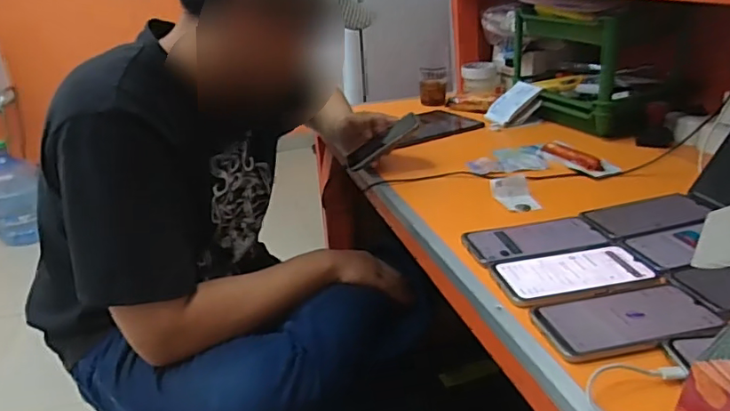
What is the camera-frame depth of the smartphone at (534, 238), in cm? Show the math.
Edge pixels: (468, 250), (596, 230)
Physical span parallel to the image plane ≈ 16.7 cm
Span in pixels = √((596 − 468)² + (250 − 230)²) = 130 px
Focal length ≈ 550 px
Distance from the camera = focal length × physical span / span in pixels = 550 × 16.7 / 130 = 70.7 cm
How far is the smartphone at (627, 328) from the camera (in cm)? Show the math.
Edge pixels: (548, 339), (710, 311)
Physical span parallel to the image plane ≈ 16.4 cm
Span in pixels = √((710 − 548)² + (339 − 311)²) = 164 px
Distance from the camera = focal length × physical span / span in pixels = 550 × 16.4 / 164 = 55.0 cm
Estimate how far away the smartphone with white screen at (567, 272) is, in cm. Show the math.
Edge pixels: (501, 287), (647, 264)
Physical span parallel to the image plane ≈ 16.8 cm
Span in pixels = √((647 − 501)² + (287 − 264)²) = 148 px
Distance from the camera = focal length × physical span / span in pixels = 550 × 16.8 / 148 = 62.4 cm
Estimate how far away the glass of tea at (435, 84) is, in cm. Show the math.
Edge pixels: (433, 67), (433, 106)
Physical span parallel to the image plane ≈ 9.9 cm
Span in pixels = 106 − 67 = 39 px
Distance from the camera = focal length × physical span / span in pixels = 550 × 9.9 / 39 = 139.6 cm
